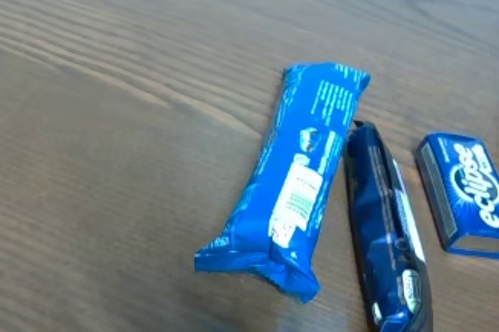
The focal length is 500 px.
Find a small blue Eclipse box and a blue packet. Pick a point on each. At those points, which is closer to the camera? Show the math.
Small blue Eclipse box: at (479, 230), depth ≈ 26.5 cm
Blue packet: at (265, 242), depth ≈ 21.7 cm
Compare the depths: 21.7 < 26.5
Closer to the camera: blue packet
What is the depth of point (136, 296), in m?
0.23
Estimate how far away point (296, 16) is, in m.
0.41
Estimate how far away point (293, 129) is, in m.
0.26
